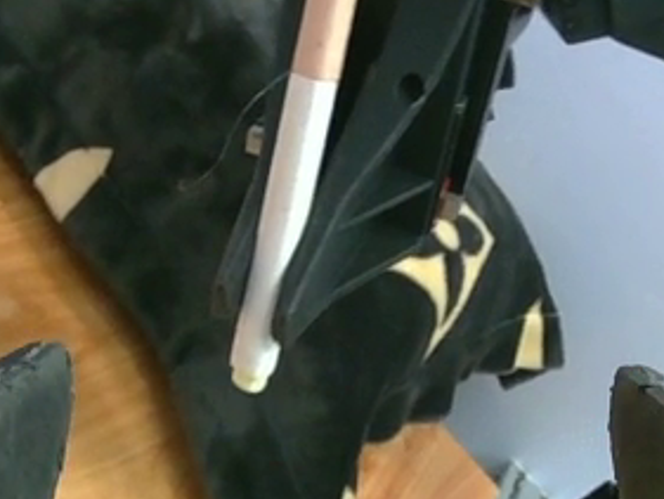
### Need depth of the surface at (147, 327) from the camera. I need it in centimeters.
52.6 centimeters

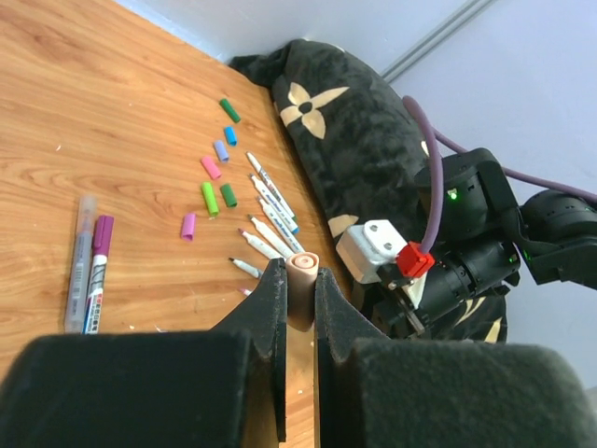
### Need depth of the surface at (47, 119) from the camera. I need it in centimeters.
32.8 centimeters

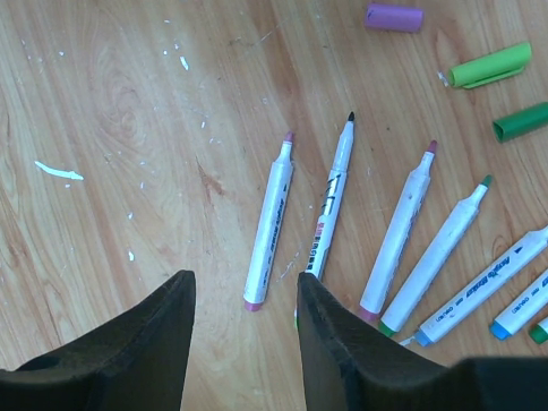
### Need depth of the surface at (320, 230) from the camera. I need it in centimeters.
26.2 centimeters

